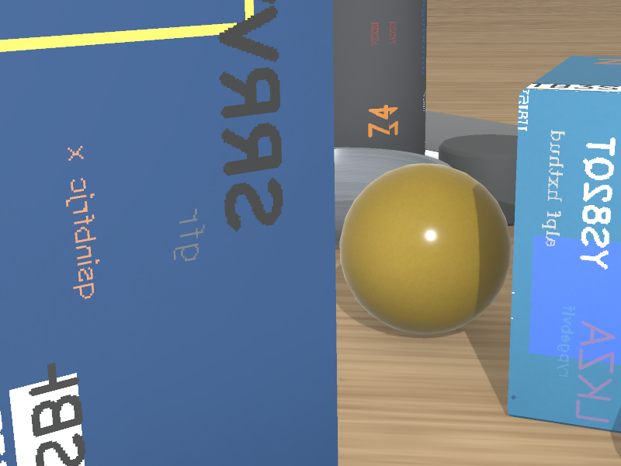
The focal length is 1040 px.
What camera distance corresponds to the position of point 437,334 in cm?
26.4

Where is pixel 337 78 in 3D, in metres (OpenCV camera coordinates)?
(0.010, -0.058, 0.388)

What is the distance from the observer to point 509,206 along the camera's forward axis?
356 mm

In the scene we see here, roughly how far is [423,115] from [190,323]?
0.26 m

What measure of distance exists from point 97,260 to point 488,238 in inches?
4.70

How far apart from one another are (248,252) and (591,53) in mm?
741

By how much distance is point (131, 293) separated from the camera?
0.16 m

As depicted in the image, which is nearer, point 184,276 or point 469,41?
point 184,276

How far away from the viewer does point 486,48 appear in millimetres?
899

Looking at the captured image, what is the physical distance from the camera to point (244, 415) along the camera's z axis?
0.17 metres

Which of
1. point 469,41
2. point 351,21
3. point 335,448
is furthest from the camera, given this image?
point 469,41

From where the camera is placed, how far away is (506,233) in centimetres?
25.3

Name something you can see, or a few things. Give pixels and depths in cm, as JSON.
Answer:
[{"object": "ball", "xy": [425, 248], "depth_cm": 24.1}]

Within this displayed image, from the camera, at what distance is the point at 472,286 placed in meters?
0.24

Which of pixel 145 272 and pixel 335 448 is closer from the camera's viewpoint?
pixel 145 272

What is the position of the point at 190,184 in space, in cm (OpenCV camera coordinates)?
(-1.8, -0.7, 15.7)

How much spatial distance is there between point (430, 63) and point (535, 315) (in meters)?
0.61

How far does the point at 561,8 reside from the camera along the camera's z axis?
4.345 ft
